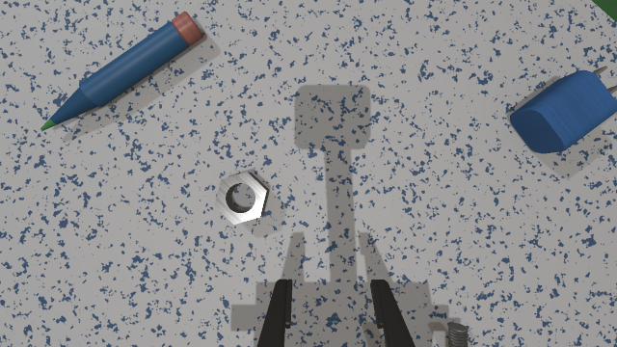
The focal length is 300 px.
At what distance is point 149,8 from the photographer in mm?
180

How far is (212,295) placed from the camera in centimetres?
17.5

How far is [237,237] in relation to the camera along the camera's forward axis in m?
0.18

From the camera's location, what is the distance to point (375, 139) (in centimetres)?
17.9

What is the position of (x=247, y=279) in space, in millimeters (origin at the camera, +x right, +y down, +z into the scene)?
(-36, 62, 175)

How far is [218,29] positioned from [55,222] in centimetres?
14.9

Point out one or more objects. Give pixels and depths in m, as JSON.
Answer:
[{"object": "nut", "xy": [228, 204], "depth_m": 0.166}, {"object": "marker", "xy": [129, 68], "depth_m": 0.164}, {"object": "plug", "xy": [565, 112], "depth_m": 0.153}]

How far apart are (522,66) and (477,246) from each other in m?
0.11

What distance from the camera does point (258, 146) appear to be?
0.18 m

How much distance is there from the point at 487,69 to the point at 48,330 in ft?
0.98

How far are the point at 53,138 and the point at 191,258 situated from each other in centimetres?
10.9

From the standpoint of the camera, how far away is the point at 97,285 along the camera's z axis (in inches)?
6.87

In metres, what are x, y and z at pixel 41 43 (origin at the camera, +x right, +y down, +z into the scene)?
(-0.160, -0.078, 0.179)

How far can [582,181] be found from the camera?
0.585 feet

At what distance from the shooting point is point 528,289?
0.577 ft
